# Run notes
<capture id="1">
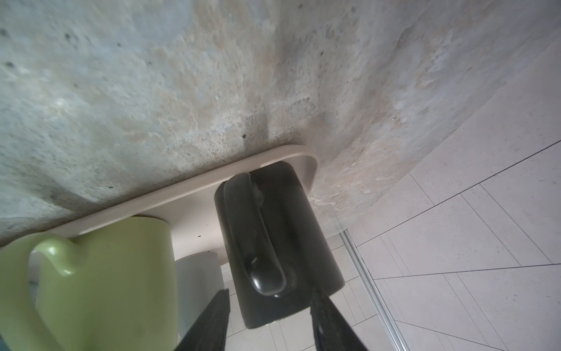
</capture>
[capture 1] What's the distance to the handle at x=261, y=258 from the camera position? 9.0 centimeters.
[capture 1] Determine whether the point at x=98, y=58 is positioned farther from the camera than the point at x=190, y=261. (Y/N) N.
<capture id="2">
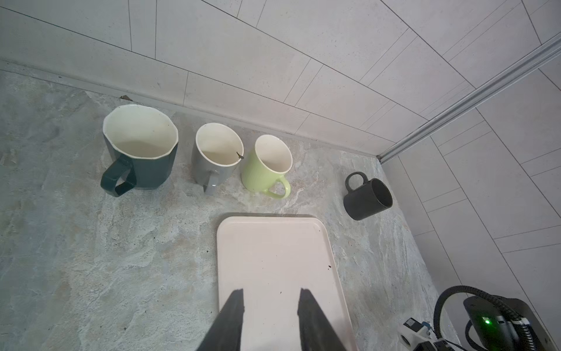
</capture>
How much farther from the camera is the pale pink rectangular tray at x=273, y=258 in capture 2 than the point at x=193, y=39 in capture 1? 32.1 centimeters.
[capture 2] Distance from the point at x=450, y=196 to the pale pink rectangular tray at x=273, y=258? 67.2 centimeters.
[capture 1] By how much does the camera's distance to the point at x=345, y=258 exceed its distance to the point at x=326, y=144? 64.3 centimeters.
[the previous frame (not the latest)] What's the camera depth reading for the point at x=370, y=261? 73.4 centimeters.
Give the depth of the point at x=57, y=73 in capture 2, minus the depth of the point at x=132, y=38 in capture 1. 29.7 centimeters.
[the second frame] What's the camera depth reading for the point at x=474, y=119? 62.7 centimeters.
